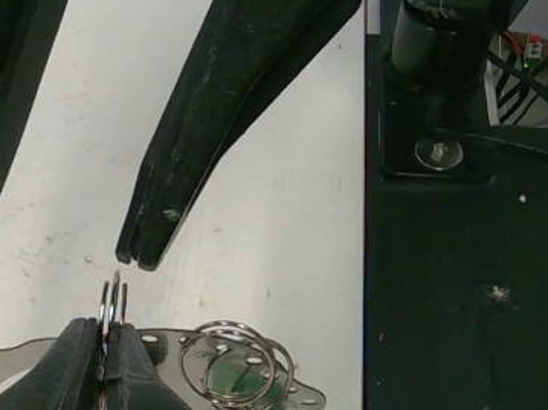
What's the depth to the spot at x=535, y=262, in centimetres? 44 centimetres
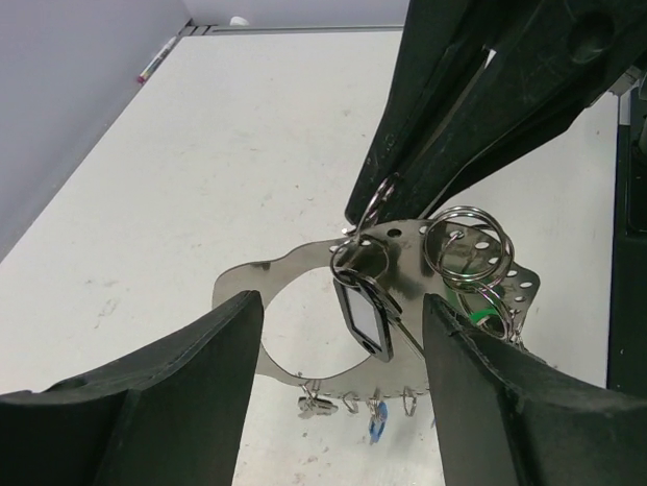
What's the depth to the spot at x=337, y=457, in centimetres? 36 centimetres
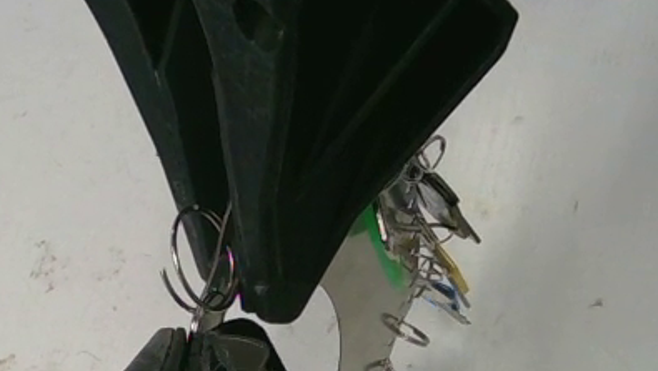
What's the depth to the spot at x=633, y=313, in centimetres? 35 centimetres
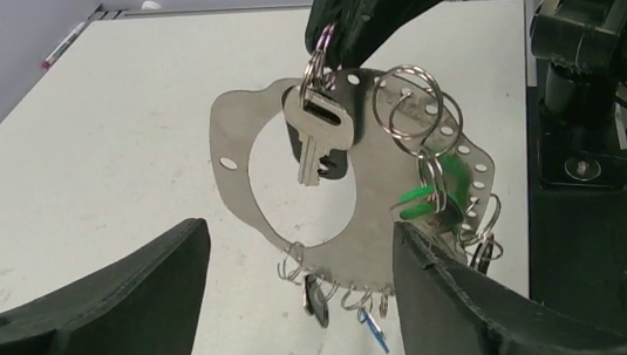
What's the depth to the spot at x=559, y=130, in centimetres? 49 centimetres
